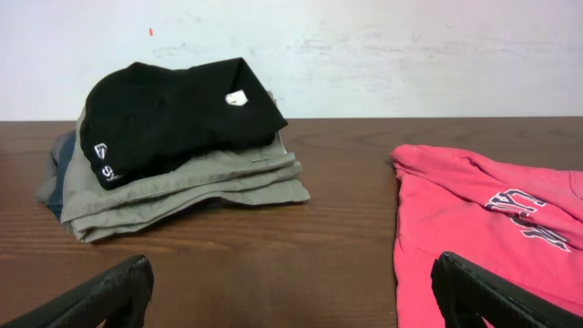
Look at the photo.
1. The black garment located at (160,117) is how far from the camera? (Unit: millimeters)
I'd say 336 mm.
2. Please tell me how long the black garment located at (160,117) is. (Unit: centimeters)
About 22.8 cm, I think.
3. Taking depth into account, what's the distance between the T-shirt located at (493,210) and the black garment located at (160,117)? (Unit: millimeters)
Just about 427 mm.
